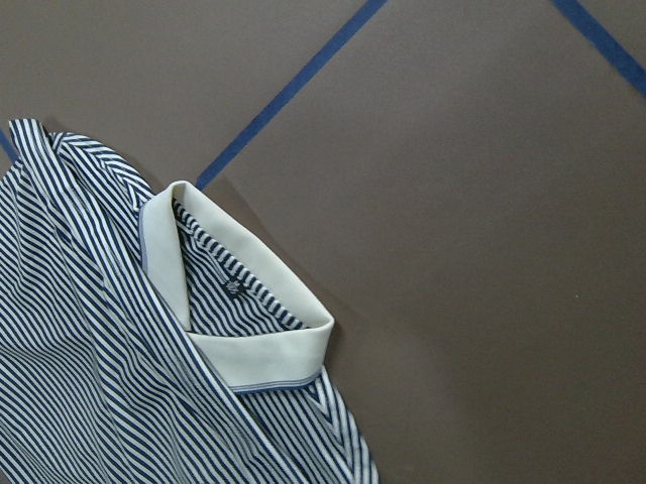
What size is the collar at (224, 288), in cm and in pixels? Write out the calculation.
True size: about 16.8 cm
Edge pixels: (146, 201), (308, 382)
Size in pixels = sqrt((308 - 146)^2 + (382 - 201)^2) = 243 px
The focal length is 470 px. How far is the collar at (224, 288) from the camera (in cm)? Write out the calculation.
Distance from the camera = focal length * true size / size in pixels = 470 * 16.8 / 243 = 32.5 cm
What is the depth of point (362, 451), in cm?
30.6
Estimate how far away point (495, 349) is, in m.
0.281
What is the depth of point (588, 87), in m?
0.264
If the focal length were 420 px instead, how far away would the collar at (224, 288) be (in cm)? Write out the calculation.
Distance from the camera = focal length * true size / size in pixels = 420 * 16.8 / 243 = 29.0 cm
